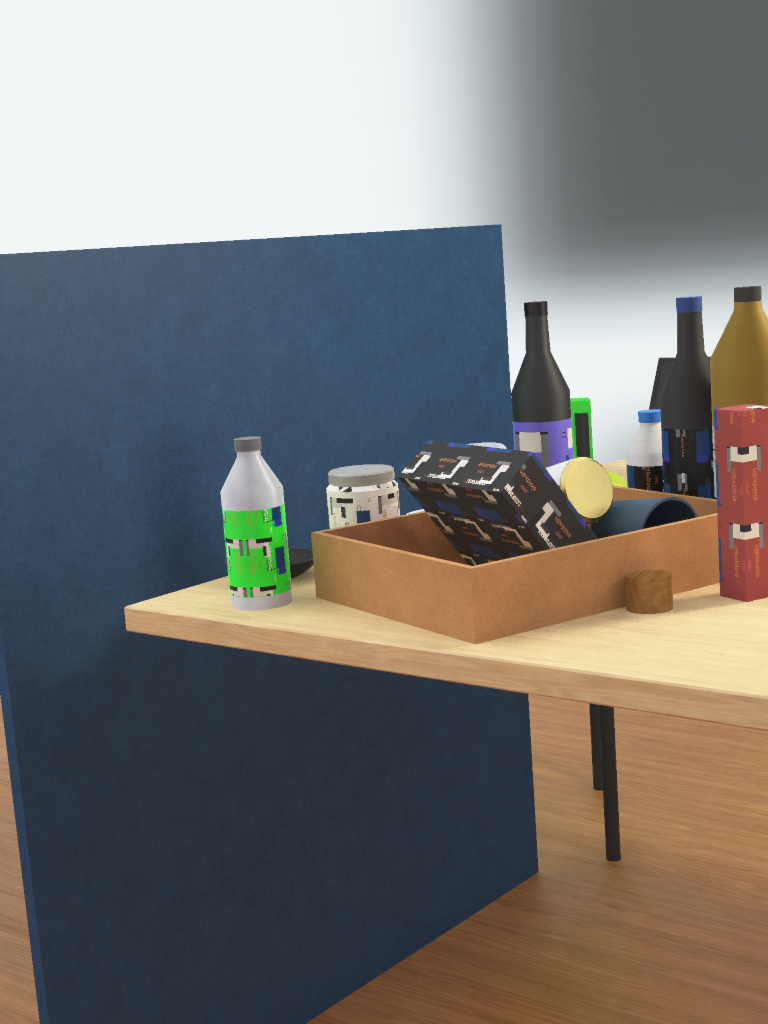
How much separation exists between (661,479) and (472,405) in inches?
31.34

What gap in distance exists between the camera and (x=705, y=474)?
1.764 m

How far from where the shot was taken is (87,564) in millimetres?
1975

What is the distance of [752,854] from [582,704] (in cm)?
102.1

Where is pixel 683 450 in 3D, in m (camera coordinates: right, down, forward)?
(0.350, -0.072, 1.764)

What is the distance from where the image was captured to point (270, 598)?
1.666 m

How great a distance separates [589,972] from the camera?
8.071 ft

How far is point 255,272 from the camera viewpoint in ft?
7.175

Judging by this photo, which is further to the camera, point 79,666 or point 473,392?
point 473,392

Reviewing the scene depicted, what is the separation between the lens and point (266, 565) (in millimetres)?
1659

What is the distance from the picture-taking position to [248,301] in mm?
2179

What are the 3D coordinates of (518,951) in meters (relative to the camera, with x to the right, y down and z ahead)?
(0.228, 0.744, 2.550)

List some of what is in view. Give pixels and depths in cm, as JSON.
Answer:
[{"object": "cylinder", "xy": [649, 591], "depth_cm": 152.1}, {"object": "bottle", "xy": [255, 532], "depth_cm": 165.0}]

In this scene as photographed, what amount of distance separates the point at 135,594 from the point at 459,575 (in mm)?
711

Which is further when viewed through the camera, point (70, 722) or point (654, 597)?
point (70, 722)

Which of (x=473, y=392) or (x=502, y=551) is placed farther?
(x=473, y=392)

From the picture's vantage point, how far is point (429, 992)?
7.981 feet

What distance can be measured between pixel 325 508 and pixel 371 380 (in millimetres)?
227
